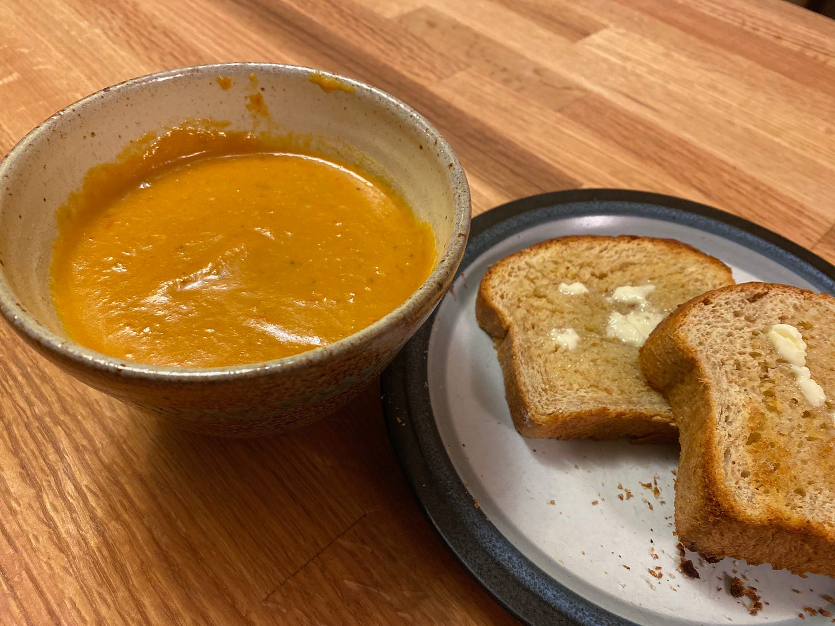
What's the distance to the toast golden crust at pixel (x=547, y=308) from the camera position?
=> Approximately 35.1 cm.
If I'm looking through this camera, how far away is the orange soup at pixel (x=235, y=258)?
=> I'd say 28.1 cm.
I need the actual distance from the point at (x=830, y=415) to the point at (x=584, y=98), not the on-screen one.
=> Around 21.7 cm, point to point.
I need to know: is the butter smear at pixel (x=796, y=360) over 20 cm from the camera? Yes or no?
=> yes
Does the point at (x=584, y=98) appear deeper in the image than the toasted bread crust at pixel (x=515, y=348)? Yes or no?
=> yes
